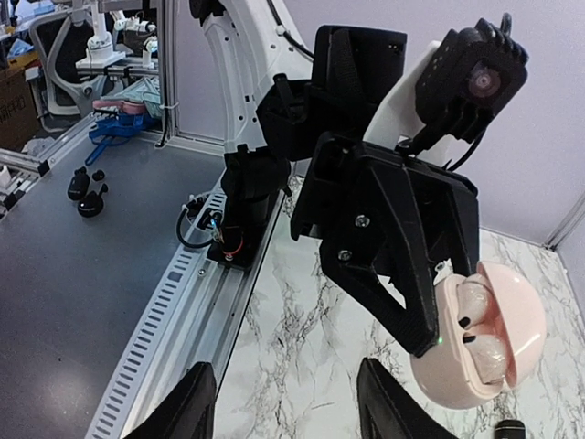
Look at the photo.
camera-to-surface at <59, 84> distance (m) = 1.19
the surface at <448, 316> distance from the surface at <526, 178> (m) = 0.69
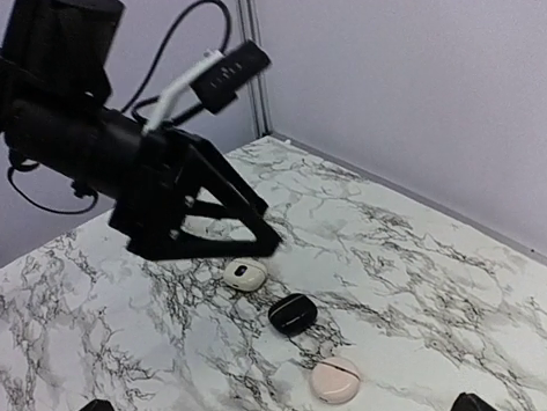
camera-to-surface at <237, 56> distance (m) = 0.24
the surface at <250, 110> distance from the surface at <363, 73> (m) = 0.35
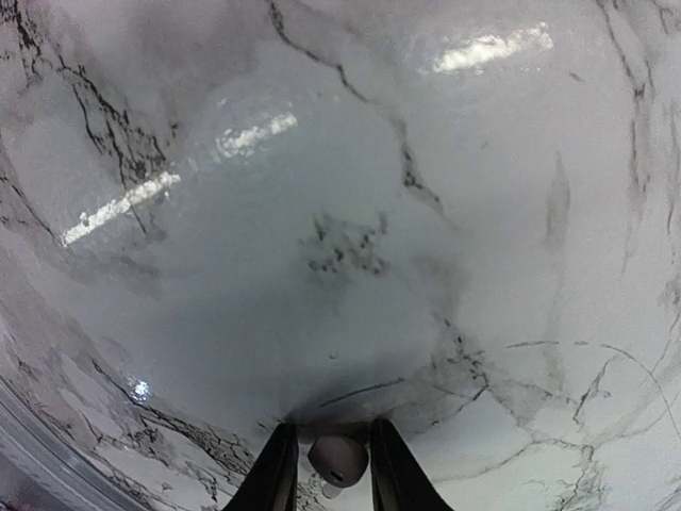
camera-to-surface at <114, 449> distance (m) = 0.11
the surface at <109, 329> distance from the surface at <546, 21> (m) = 0.11
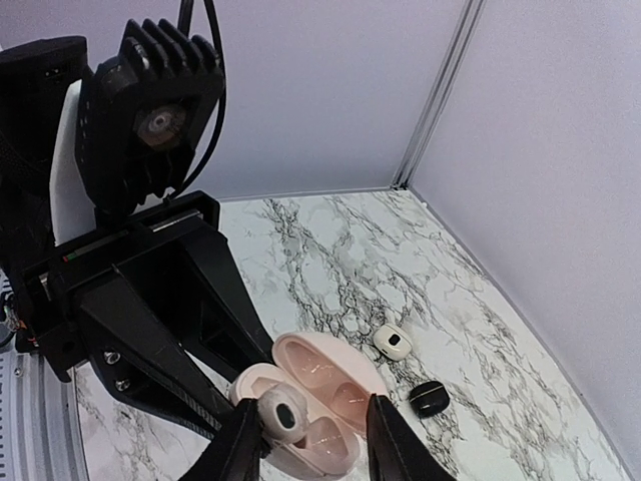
camera-to-surface at <99, 368> distance (m) = 0.11
the surface at <512, 393> distance from the surface at <378, 449> (m) = 0.49
